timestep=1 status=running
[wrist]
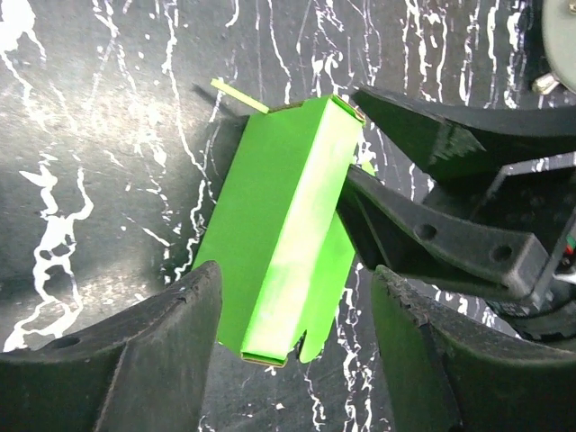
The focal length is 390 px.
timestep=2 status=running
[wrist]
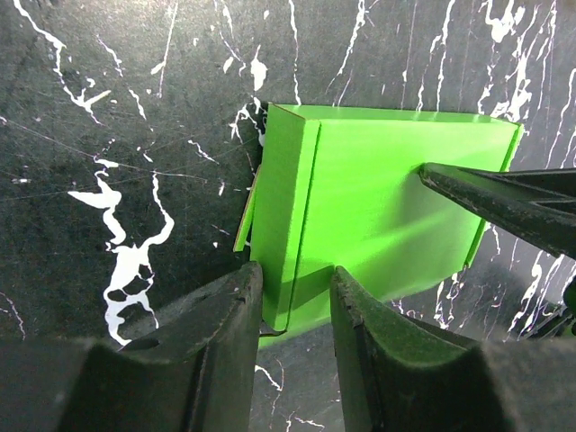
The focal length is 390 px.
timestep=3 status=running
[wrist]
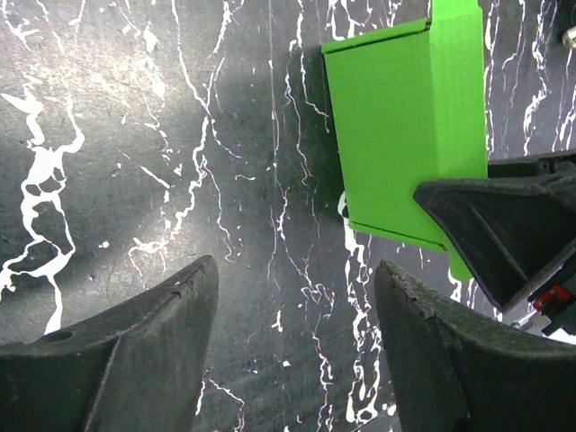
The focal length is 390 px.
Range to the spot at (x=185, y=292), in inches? 4.3
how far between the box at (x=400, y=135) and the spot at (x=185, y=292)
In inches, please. 6.3
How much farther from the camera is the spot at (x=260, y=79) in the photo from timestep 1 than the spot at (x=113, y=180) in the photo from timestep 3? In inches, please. 2.3
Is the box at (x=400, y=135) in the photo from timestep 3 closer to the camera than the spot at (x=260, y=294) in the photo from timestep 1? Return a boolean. false
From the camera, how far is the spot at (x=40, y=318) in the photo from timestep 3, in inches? 7.2
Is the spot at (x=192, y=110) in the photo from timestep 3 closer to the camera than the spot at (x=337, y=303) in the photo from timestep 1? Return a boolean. true
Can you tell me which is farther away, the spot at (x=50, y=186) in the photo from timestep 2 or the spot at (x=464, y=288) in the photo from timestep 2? spot at (x=464, y=288) in the photo from timestep 2
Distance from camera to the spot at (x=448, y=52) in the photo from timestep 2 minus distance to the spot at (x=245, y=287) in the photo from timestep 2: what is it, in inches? 2.4
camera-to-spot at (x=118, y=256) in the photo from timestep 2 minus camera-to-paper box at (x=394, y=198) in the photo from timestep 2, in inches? -1.0
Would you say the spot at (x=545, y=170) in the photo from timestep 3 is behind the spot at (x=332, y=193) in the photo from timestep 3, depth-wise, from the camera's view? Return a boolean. false
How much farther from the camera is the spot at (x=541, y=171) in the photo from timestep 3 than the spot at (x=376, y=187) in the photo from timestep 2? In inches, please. 1.7
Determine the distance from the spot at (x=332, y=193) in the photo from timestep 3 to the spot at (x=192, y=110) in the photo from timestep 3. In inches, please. 4.5
